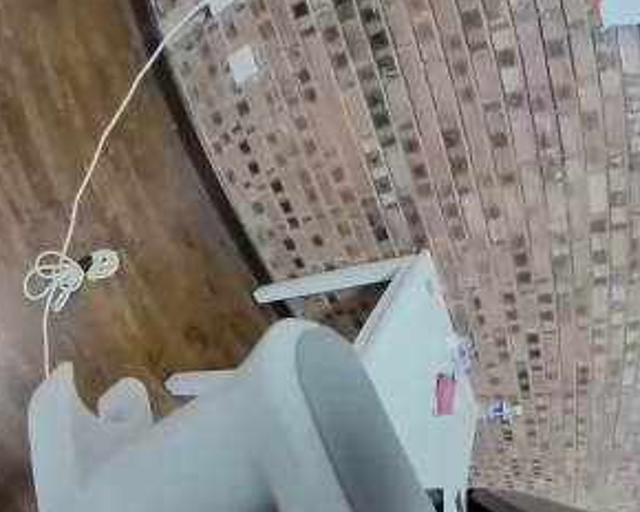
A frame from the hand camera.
lens-to-spot at (x=484, y=43) distance: 0.716m
depth to the spot at (x=563, y=182): 0.739m
the spot at (x=438, y=38) vs the spot at (x=173, y=349) farther: The spot at (x=173, y=349)
distance camera to the spot at (x=422, y=98): 0.851m
distance the spot at (x=484, y=43) to the spot at (x=173, y=349): 1.242m
lens-to-spot at (x=347, y=259) distance: 1.189m
